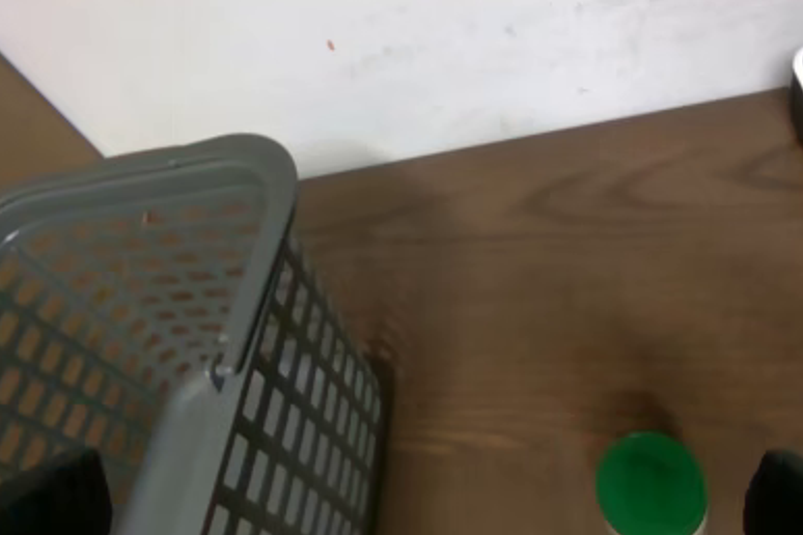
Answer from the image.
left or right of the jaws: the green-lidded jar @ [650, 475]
Right.
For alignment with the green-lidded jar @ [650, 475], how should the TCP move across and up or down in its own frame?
Move 142 mm to the right and 238 mm down.
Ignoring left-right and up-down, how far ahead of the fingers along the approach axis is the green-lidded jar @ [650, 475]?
Something like 241 mm.
